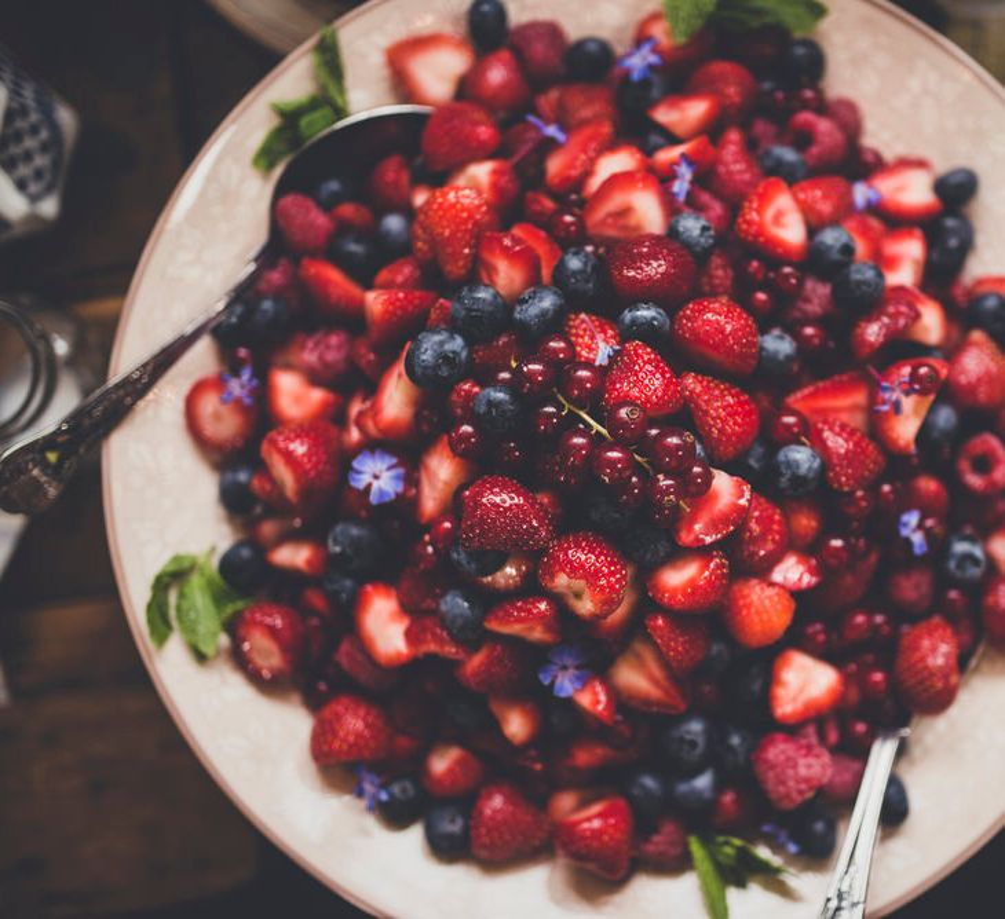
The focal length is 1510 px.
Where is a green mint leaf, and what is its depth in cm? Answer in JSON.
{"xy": [164, 596], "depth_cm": 47.4}
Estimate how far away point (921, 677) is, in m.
0.461
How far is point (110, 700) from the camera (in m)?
0.553
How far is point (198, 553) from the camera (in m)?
0.481
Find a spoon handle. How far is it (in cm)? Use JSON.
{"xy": [862, 834], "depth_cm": 45.5}
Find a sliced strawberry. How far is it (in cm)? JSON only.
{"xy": [627, 208], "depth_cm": 45.4}
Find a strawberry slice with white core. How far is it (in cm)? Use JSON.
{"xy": [713, 512], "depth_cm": 43.2}
